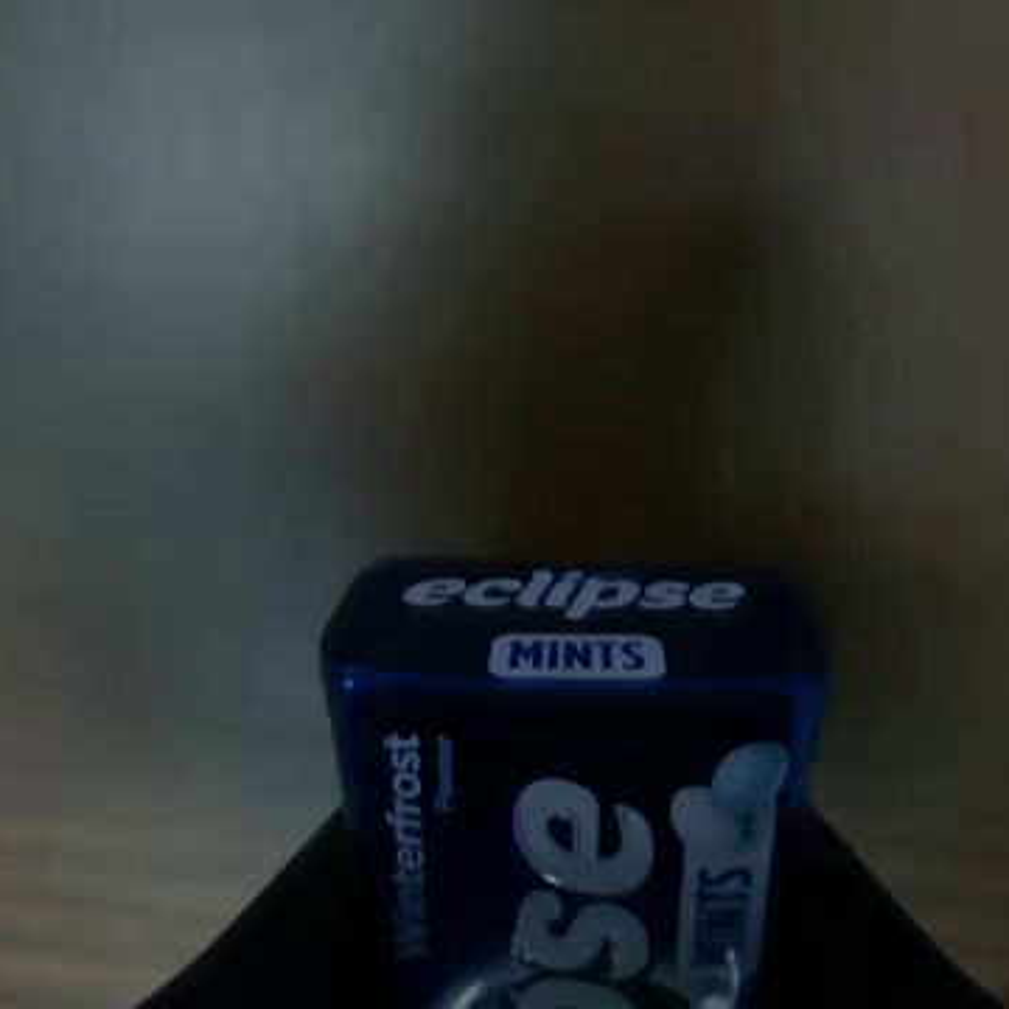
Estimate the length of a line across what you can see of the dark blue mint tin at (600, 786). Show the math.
Real span ≈ 3.2 cm
Edges: (343, 780), (802, 791)
Apparent span = √((802 - 343)² + (791 - 780)²) = 459 px
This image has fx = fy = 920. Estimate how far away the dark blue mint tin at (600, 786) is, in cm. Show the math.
Depth = focal length · real span / apparent span = 920 · 3.2 / 459 = 6.4 cm
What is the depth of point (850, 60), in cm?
10.1
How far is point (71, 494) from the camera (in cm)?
11.2
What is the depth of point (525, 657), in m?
0.061
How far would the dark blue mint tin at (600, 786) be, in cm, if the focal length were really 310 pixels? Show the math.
Depth = focal length · real span / apparent span = 310 · 3.2 / 459 = 2.2 cm
